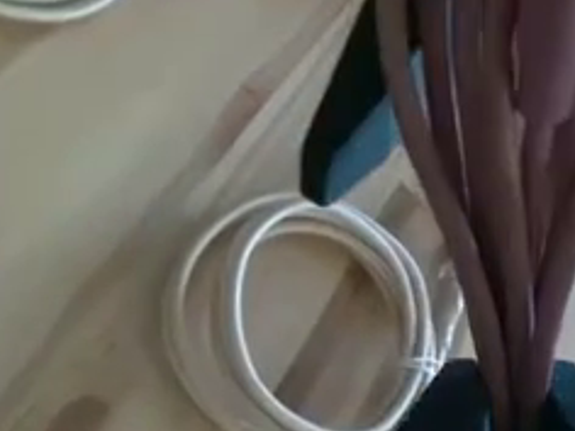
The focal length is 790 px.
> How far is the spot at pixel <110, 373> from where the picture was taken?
0.349m
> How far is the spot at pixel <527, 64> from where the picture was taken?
0.082m
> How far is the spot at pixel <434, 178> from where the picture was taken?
0.088m
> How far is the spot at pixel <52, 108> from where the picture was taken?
0.378m
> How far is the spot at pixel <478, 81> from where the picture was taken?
0.083m
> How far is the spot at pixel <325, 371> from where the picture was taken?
0.402m
